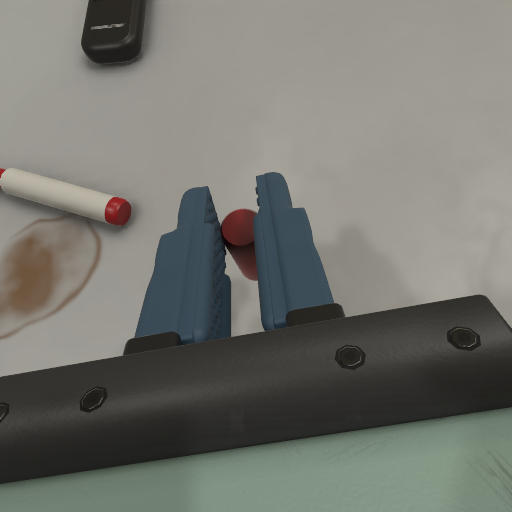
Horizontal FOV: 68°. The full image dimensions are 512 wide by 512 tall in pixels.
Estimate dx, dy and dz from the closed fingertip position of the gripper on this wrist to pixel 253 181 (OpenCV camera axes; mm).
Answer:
(5, -32, 100)

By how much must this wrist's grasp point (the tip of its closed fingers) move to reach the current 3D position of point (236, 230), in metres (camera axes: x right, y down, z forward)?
(-0.001, 0.008, -0.005)

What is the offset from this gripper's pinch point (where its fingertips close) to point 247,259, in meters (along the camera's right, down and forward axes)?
(0.003, 0.019, 0.004)

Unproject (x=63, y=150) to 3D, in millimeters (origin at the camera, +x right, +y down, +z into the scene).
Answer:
(-140, -77, 277)

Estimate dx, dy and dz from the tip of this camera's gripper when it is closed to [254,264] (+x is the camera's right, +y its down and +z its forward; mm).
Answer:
(6, 22, 11)

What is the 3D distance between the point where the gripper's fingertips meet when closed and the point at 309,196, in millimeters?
103

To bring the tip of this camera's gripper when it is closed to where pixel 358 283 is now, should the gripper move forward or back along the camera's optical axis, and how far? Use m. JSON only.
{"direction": "forward", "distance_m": 0.070}

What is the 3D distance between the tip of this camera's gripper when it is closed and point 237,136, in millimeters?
132

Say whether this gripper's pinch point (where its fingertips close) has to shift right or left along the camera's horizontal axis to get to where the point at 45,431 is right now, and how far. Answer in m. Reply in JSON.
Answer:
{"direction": "left", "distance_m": 0.027}

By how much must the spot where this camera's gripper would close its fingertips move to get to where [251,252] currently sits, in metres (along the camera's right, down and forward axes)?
(0.005, 0.017, -0.003)

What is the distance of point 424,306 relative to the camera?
0.217 ft

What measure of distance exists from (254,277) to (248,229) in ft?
0.134

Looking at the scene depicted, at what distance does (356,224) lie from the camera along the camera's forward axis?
23.5cm

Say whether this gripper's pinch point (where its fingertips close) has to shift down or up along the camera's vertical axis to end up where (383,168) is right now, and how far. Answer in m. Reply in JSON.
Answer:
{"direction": "up", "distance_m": 0.039}

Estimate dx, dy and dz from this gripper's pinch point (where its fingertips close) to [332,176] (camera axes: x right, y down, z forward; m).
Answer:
(0.056, -0.034, 0.096)

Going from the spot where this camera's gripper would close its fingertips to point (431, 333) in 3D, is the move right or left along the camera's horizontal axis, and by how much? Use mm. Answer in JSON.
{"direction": "right", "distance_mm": 35}

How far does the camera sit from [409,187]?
24.0 cm

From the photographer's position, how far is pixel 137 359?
0.069 meters
